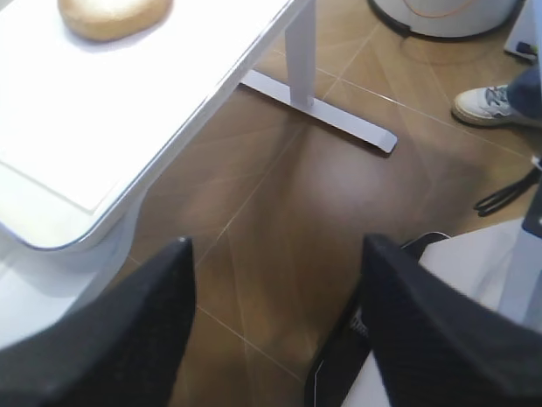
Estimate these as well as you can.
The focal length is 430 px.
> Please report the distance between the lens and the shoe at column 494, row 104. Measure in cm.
119.7 centimeters
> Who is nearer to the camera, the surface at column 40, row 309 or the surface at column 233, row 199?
the surface at column 40, row 309
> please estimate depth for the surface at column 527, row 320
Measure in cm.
36.0 centimeters
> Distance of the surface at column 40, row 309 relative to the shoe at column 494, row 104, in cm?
125.6 centimeters
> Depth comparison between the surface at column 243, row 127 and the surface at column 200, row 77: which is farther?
the surface at column 243, row 127
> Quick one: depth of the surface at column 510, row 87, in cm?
116.0 centimeters
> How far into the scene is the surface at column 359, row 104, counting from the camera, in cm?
137.2 centimeters
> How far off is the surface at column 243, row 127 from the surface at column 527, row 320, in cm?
112.1 centimeters
